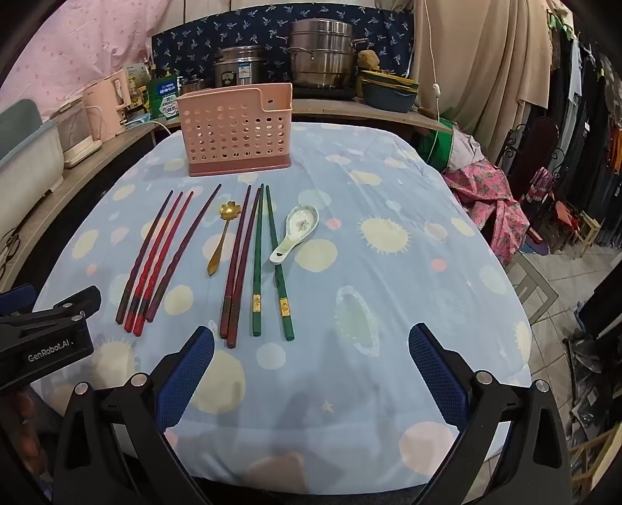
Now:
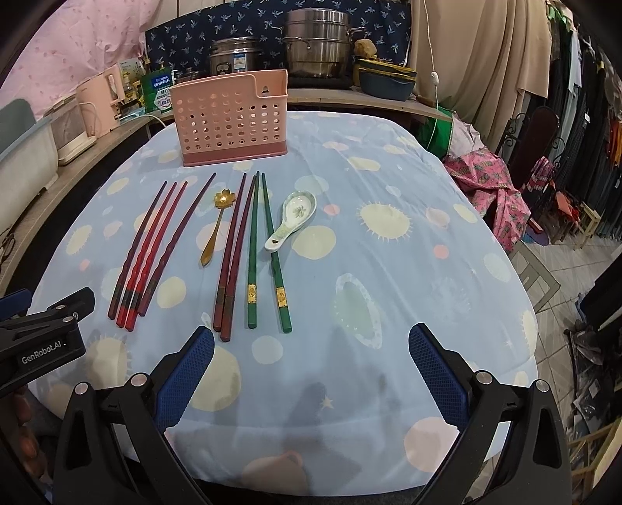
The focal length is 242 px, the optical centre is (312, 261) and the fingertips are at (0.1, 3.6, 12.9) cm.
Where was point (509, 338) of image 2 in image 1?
[503, 348]
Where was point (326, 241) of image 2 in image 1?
[328, 254]
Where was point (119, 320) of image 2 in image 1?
[126, 325]
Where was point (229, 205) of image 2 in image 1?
[234, 217]
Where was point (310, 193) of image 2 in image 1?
[313, 207]
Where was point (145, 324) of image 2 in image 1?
[153, 329]
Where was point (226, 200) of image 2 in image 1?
[231, 211]
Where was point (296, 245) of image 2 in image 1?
[299, 257]
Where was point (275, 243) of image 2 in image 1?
[280, 256]
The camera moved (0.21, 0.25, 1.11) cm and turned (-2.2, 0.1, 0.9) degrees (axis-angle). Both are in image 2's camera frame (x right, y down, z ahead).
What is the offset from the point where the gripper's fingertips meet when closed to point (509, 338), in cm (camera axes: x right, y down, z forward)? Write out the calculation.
Same point in image 1: (503, 348)
Lens distortion: too large to triangulate
Depth ≈ 17.6 cm
Right of the camera ≈ 20.2 cm
Down from the camera ≈ 7.9 cm
From the fingertips = (right, down, depth) − fingertips = (20.2, 7.9, 17.6) − (0.1, 3.6, 12.9) = (20.1, 4.3, 4.7) cm
Between the fingers? no
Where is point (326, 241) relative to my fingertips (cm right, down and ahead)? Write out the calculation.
Same point in image 1: (328, 254)
Lens distortion: small
With the camera's turn undone = (328, 254) rotated by (2.2, -0.1, -0.9) degrees = (327, 244)
Disparity in y = 244 − 241 = 3 px, too small to triangulate
Depth ≈ 24.8 cm
Right of the camera = (x − centre x) × depth ÷ focal length = (326 − 312) × 24.8 ÷ 242 = 1.4 cm
Down from the camera = (y − centre y) × depth ÷ focal length = (241 − 261) × 24.8 ÷ 242 = -2.0 cm
From the fingertips = (right, down, depth) − fingertips = (1.4, -2.0, 24.8) − (0.1, 3.6, 12.9) = (1.3, -5.6, 11.9) cm
Between the fingers? no
